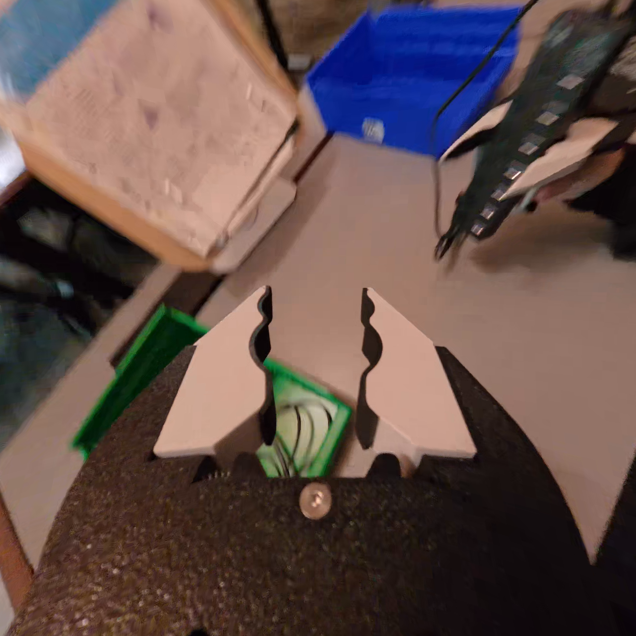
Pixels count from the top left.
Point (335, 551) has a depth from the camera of 4 cm.
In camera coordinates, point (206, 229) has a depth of 38 cm.
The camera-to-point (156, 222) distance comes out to 35 cm.
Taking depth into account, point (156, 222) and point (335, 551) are 41 cm apart.
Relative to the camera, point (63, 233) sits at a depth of 210 cm.
